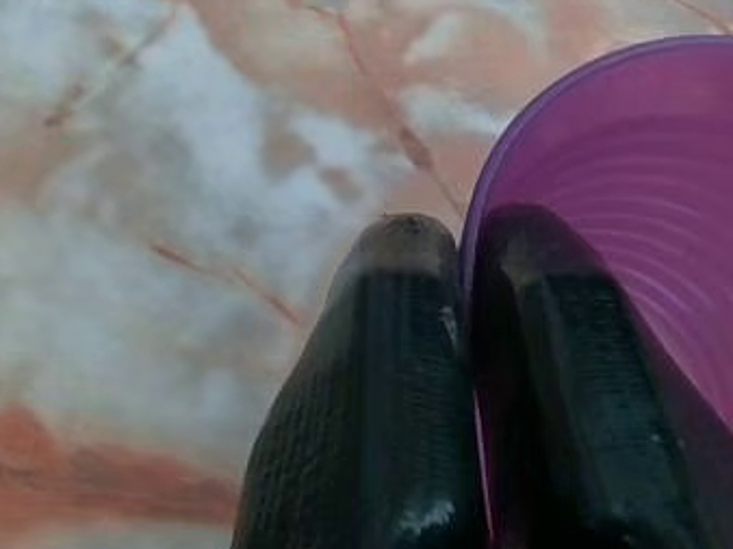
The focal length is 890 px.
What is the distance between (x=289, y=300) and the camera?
0.18 m

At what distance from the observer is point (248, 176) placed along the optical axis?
0.19 meters

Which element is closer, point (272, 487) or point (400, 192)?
point (272, 487)

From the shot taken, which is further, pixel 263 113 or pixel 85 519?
pixel 263 113

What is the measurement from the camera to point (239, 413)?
0.552 ft

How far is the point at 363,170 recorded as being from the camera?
0.20 m

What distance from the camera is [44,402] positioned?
0.547 feet

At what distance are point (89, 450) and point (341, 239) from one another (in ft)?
0.21

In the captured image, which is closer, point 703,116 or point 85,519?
point 703,116

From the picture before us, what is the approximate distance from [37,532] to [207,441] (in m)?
0.03

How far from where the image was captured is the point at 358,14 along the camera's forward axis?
0.707 ft

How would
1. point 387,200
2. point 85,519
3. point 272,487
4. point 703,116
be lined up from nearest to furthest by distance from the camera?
point 272,487
point 703,116
point 85,519
point 387,200

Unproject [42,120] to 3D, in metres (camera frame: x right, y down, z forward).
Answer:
(-0.073, -0.034, 0.195)

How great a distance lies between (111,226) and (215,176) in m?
0.02

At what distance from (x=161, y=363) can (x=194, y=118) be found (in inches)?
2.31

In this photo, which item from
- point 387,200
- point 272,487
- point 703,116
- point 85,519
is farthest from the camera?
point 387,200

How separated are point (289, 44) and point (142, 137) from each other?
0.04 metres

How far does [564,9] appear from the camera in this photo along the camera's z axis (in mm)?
221

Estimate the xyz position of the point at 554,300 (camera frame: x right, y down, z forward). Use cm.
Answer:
(1.5, 0.2, 7.1)

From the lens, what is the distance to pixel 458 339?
0.07 meters

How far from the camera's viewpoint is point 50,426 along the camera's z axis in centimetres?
16.5

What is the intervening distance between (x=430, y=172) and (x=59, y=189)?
0.08 meters

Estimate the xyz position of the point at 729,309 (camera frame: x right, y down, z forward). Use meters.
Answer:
(0.055, 0.005, 0.133)
